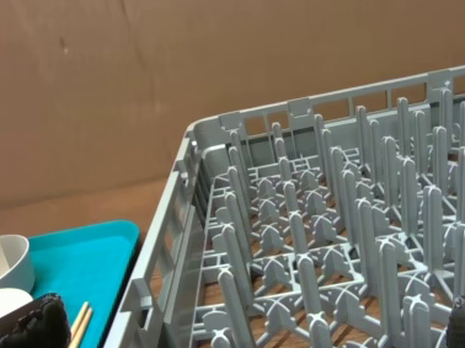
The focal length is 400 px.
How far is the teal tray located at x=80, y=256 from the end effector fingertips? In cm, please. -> Close to 44.6 centimetres.
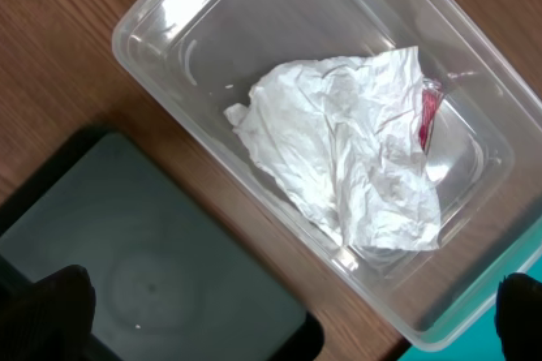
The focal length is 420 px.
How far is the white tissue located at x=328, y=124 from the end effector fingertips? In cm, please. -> Close to 24.9 centimetres.
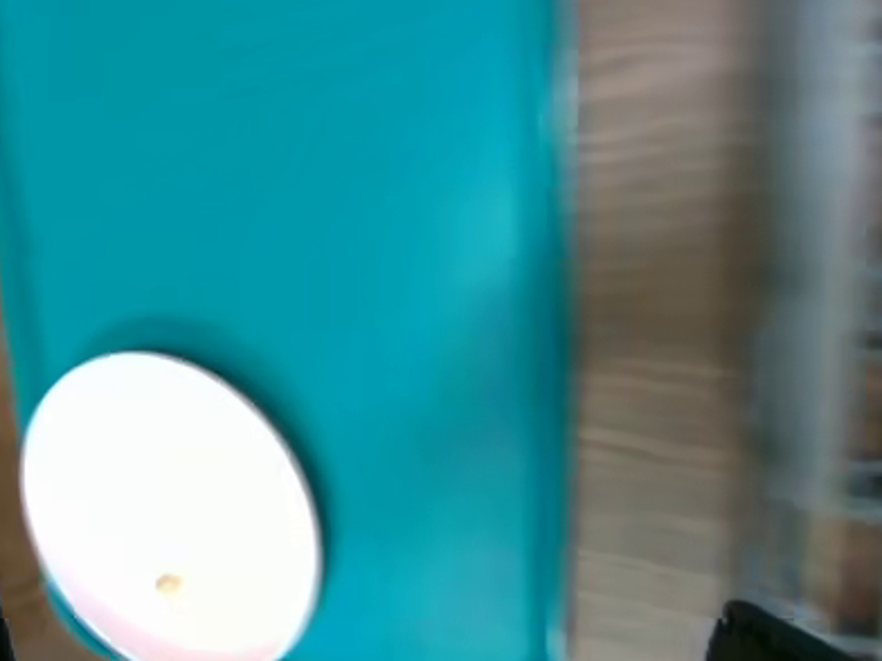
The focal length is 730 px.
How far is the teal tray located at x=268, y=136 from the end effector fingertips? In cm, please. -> Close to 28.6 centimetres.
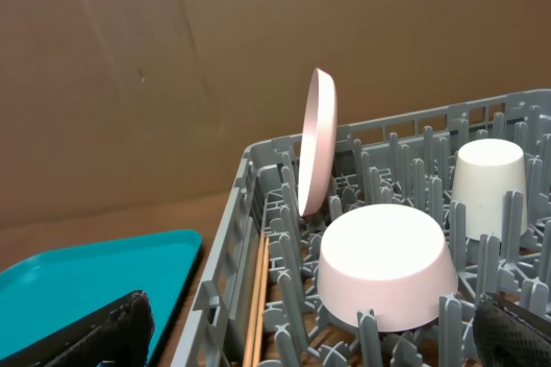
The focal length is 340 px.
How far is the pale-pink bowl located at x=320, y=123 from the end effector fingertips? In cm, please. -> Close to 26.5 centimetres.
